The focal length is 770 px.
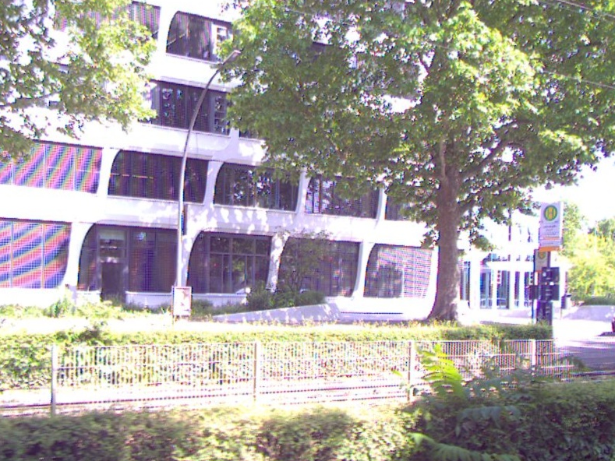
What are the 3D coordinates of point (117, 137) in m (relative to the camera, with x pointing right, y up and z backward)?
(-9.15, 4.29, -36.34)

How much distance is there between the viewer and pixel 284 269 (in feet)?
116

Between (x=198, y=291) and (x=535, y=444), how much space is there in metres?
30.3

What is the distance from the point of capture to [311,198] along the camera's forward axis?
4367 cm

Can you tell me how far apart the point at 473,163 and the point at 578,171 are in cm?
545

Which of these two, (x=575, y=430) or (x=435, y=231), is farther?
(x=435, y=231)

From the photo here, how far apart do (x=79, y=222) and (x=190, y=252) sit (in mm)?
6282

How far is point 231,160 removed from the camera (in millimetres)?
40487

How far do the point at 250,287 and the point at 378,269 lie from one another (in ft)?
48.4

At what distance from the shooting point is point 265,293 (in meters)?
33.2

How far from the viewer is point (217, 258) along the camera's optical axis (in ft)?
131

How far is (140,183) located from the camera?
122ft

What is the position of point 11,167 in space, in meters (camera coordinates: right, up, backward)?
(-13.35, 2.77, -33.55)

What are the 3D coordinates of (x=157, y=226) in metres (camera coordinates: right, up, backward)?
(-7.53, 0.22, -37.77)

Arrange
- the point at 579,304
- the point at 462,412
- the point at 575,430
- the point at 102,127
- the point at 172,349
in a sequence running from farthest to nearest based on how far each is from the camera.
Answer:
the point at 579,304
the point at 102,127
the point at 172,349
the point at 575,430
the point at 462,412

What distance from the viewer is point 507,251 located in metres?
82.2

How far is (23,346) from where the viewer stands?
10521mm

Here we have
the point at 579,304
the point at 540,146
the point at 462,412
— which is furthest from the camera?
the point at 579,304

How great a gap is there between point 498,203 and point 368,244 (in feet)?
41.6

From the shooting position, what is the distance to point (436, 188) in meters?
33.3

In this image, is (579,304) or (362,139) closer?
(362,139)

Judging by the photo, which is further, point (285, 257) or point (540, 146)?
point (285, 257)

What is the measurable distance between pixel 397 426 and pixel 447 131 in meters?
28.6
